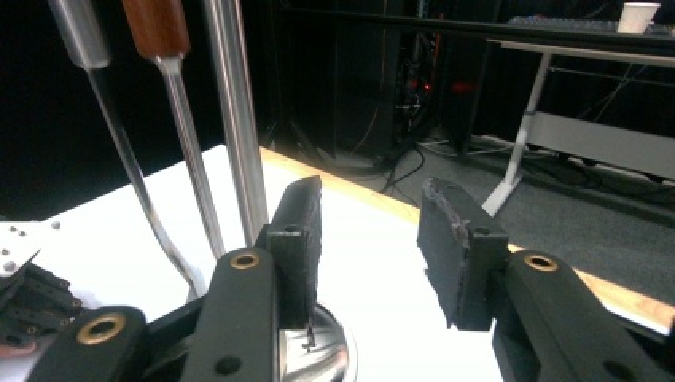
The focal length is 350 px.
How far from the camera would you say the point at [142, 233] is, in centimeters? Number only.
47.1

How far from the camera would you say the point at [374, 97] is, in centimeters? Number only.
165.4

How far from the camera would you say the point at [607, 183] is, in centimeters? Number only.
171.0

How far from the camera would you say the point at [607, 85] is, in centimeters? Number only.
157.1

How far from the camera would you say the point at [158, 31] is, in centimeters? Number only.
11.1

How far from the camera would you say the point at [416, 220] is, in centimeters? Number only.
50.8

